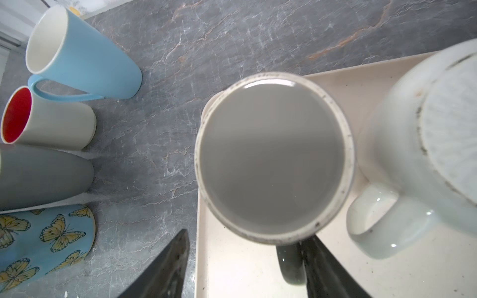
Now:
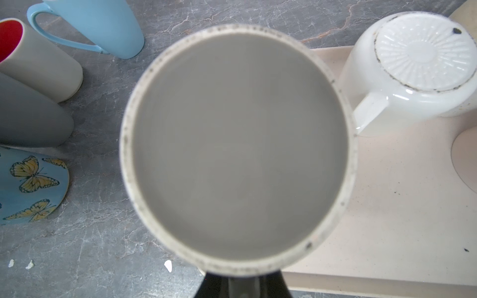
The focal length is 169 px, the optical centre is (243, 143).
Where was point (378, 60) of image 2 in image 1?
[424, 151]
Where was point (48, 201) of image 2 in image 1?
[79, 251]
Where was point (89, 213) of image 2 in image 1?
[112, 260]
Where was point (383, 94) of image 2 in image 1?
[431, 209]
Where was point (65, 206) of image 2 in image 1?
[95, 250]
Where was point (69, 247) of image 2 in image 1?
[101, 289]
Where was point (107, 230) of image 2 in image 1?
[126, 279]
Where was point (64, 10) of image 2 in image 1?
[53, 79]
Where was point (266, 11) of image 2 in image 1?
[267, 16]
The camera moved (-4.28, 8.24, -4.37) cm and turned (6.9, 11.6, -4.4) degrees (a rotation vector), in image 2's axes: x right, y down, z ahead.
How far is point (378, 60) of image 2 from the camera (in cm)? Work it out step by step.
Same point in image 1: (424, 151)
Lens distortion: small, but non-square pixels can throw off triangulation
Depth by eye: about 13.6 cm
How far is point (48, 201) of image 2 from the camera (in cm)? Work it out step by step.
Same point in image 1: (79, 251)
Lens distortion: small, but non-square pixels can throw off triangulation
Depth by eye: about 21.7 cm
